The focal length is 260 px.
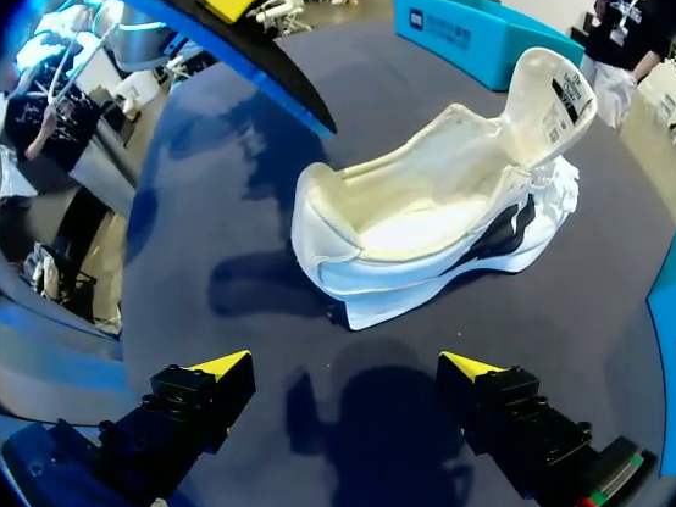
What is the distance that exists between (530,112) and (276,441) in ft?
1.030

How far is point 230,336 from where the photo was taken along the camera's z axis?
8.25 inches

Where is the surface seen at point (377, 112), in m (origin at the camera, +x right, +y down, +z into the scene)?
(0.053, -0.194, 0.312)

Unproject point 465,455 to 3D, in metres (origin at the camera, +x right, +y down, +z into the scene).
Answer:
(0.100, 0.159, 0.137)

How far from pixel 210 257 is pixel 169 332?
9.4 centimetres

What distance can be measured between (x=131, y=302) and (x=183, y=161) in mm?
231

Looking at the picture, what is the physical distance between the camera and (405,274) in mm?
135

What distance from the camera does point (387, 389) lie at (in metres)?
0.174

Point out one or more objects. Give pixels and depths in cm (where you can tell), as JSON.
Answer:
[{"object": "insole", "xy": [244, 61]}, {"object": "shoe", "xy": [428, 219], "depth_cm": 19.6}]

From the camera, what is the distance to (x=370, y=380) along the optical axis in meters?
0.179

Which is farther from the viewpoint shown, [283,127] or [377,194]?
[283,127]

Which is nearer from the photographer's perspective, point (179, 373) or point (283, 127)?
point (179, 373)

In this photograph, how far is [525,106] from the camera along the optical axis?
0.118 m

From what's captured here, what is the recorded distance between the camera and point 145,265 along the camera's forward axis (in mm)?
264

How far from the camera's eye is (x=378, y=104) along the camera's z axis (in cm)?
32.2

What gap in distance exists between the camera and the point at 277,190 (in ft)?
0.896

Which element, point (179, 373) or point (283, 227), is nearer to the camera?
point (179, 373)

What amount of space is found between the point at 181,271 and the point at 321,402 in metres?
0.203
